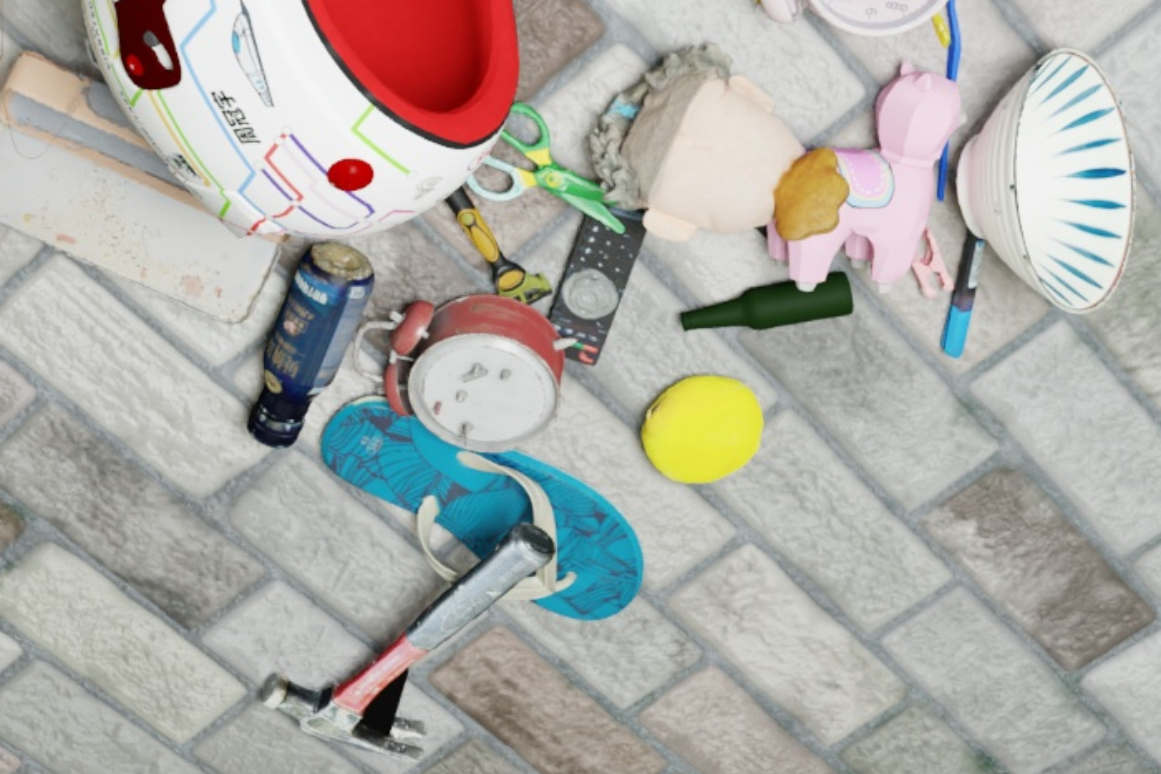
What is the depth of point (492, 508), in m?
1.143
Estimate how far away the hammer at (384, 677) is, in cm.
118.5
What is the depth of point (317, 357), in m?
1.074
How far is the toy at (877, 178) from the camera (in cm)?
104.1
